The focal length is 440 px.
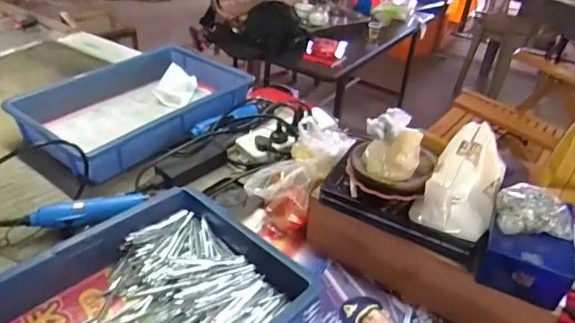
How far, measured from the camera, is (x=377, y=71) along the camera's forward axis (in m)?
2.383

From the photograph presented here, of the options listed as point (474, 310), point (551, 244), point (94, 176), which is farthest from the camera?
point (94, 176)

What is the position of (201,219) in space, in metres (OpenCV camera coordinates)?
(-0.131, 0.089, 0.670)

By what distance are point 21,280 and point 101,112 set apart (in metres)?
0.515

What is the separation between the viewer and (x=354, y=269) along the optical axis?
0.670m

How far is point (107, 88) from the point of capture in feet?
3.371

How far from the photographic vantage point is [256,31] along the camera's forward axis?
171.0cm

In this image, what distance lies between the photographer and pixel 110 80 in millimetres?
1020

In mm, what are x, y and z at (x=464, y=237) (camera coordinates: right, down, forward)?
(224, 95, 553)

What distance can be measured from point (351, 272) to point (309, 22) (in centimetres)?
149.2

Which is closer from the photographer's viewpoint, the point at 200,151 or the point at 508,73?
the point at 200,151

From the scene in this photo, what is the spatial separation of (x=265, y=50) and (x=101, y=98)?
77.4 centimetres

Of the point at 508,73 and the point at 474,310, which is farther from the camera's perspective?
the point at 508,73

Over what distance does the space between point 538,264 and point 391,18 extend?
1864mm

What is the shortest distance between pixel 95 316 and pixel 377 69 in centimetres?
207.9

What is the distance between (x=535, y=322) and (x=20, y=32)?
1577mm

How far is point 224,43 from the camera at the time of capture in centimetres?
173.4

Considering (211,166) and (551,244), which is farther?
(211,166)

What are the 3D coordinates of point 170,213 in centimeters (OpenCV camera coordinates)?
(-18.1, 8.1, 67.8)

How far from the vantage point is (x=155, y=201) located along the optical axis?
0.660 m

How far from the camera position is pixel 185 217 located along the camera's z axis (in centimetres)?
67.7

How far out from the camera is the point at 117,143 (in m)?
0.772

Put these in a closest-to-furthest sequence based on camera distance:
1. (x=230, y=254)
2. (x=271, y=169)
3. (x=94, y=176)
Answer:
(x=230, y=254)
(x=271, y=169)
(x=94, y=176)
